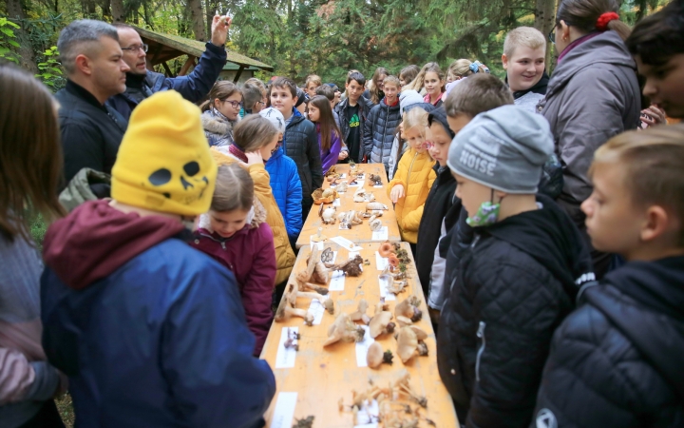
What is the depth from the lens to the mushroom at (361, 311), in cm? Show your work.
Opposite edges: (364, 299), (364, 324)
Physical span across the view ≈ 12.8 cm
Apparent span = 324 − 299 = 25 px
Focal length ≈ 410 px
Depth = focal length × physical span ÷ apparent span = 410 × 12.8 ÷ 25 = 209.9 cm
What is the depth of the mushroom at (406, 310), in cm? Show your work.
Opposite edges: (394, 313), (422, 313)
Physical span across the view ≈ 14.6 cm
Apparent span = 422 − 394 = 28 px
Depth = focal length × physical span ÷ apparent span = 410 × 14.6 ÷ 28 = 213.8 cm
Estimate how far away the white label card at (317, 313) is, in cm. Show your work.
Opposite edges: (320, 302), (313, 324)
Physical span across the view ≈ 13.2 cm
Apparent span = √((320 − 313)² + (324 − 302)²) = 23 px
Depth = focal length × physical span ÷ apparent span = 410 × 13.2 ÷ 23 = 235.3 cm
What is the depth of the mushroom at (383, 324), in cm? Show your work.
Opposite edges: (369, 333), (394, 324)
Physical span across the view ≈ 12.9 cm
Apparent span = √((394 − 369)² + (333 − 324)²) = 27 px
Depth = focal length × physical span ÷ apparent span = 410 × 12.9 ÷ 27 = 195.9 cm
